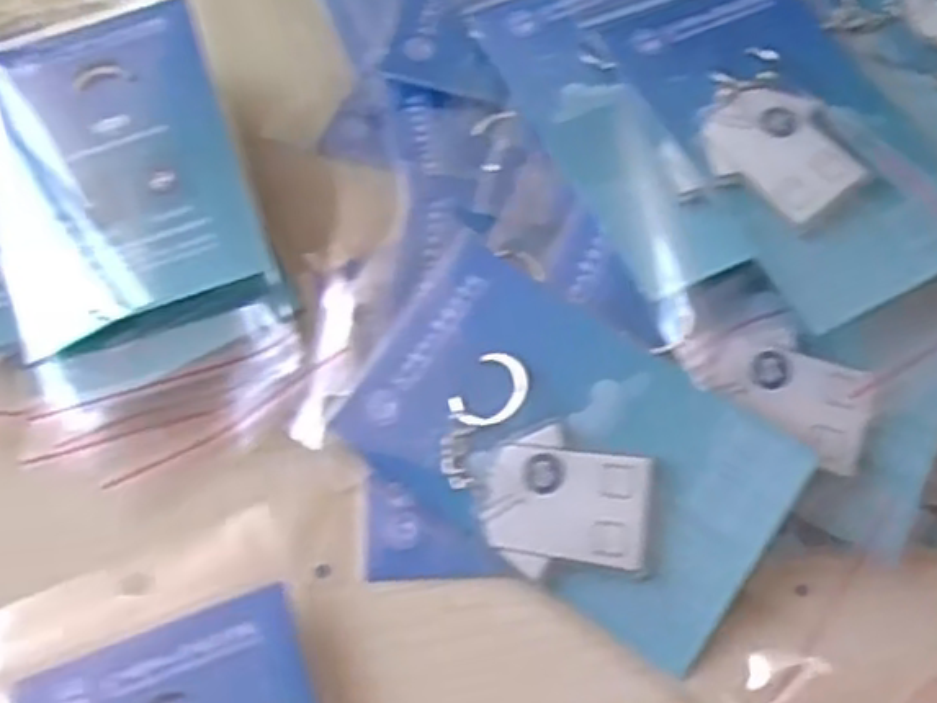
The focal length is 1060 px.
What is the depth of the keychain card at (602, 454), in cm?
33.9
